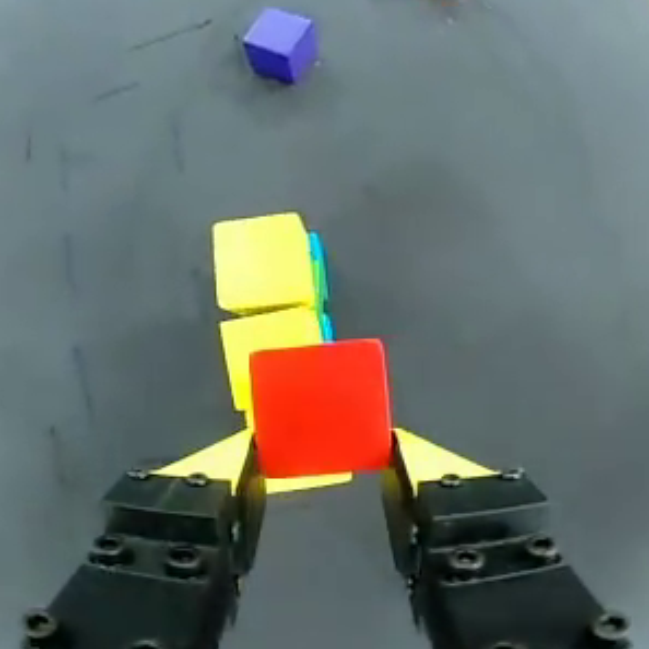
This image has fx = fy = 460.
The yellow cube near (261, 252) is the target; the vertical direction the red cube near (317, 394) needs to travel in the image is up.
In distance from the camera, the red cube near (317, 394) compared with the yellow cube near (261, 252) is closer.
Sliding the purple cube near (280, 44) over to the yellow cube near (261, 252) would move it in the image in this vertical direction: down.
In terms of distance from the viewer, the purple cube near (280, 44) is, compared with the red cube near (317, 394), farther.
